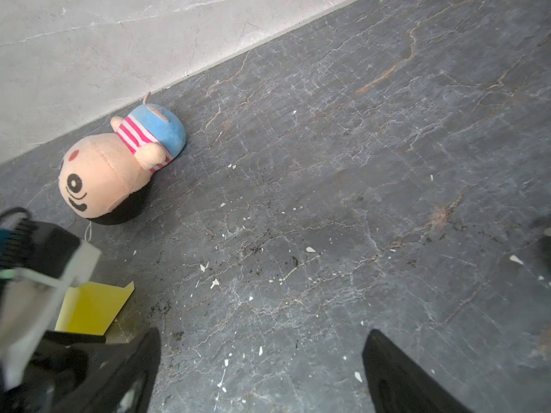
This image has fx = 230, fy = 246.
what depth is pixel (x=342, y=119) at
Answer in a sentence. It's 29.1 cm away.
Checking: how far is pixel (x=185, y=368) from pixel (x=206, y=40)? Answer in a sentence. They're about 46.5 cm apart.
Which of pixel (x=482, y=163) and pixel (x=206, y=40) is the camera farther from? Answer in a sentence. Pixel (x=206, y=40) is more distant.
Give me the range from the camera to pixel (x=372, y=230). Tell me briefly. About 23.3 cm.
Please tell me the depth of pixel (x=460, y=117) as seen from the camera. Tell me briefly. 25.1 cm.
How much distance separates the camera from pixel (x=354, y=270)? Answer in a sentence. The depth is 22.4 cm.
